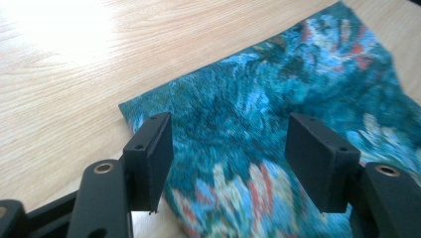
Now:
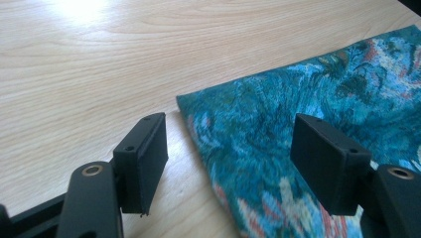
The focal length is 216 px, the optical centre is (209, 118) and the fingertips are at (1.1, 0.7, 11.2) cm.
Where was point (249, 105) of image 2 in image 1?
[183, 102]
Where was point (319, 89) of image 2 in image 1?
[259, 76]
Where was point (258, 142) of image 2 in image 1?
[199, 135]
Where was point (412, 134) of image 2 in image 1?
[354, 105]
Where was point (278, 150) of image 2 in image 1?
[220, 139]
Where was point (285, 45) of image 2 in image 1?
[235, 38]
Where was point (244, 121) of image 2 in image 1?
[179, 117]
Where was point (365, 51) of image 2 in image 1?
[301, 32]
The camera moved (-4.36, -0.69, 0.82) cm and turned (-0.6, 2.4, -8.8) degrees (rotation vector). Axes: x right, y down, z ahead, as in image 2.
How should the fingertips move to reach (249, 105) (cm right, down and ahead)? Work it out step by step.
Match in image 1: (183, 102)
Lens distortion: small
Without the rotation = (183, 102) rotated by (0.6, -2.4, 8.8) degrees = (177, 95)
Parallax in x = 177 - 249 = -72 px
Pixels from centre = 177 - 209 = -32 px
Depth = (focal length * move right - pixels from centre * move ahead) / parallax = (216 * (-4.36) - (-32) * 0.82) / (-72) = (-941.76 - (-26.24)) / (-72) = -915.52 / (-72) = 12.7 cm
Right of the camera = (x - centre x) * depth / focal length = (249 - 209) * 12.7 / 216 = 2.4 cm
Down from the camera = (y - centre y) * depth / focal length = (105 - 118) * 12.7 / 216 = -0.8 cm
From the fingertips = (right, down, depth) - fingertips = (2.4, -0.8, 12.7) - (1.1, 0.7, 11.2) = (1.3, -1.5, 1.5) cm
Between the fingers? no
